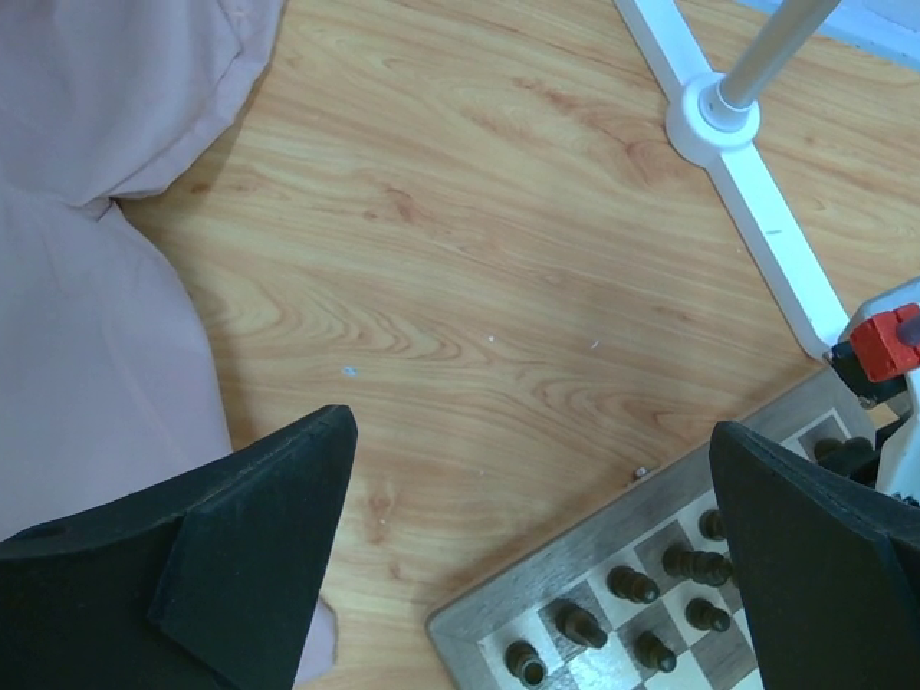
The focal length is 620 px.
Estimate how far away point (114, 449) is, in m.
0.268
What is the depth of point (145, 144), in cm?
30.0
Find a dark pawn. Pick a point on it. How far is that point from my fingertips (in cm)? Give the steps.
Where the fingertips would meet: pixel (529, 428), depth: about 14.9 cm
Dark pawn: pixel (706, 617), depth: about 32.1 cm
Ahead = object depth - fingertip depth = 32.1 - 14.9 = 17.2 cm
Right of the fingertips: about 9.1 cm
Down from the fingertips: about 12.0 cm
Distance = sqrt(ahead^2 + right^2 + down^2) = sqrt(17.2^2 + 9.1^2 + 12.0^2) = 22.9 cm
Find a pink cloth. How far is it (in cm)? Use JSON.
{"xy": [79, 94], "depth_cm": 31.4}
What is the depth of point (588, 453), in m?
0.366
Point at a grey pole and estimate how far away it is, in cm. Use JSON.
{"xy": [769, 61], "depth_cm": 35.2}
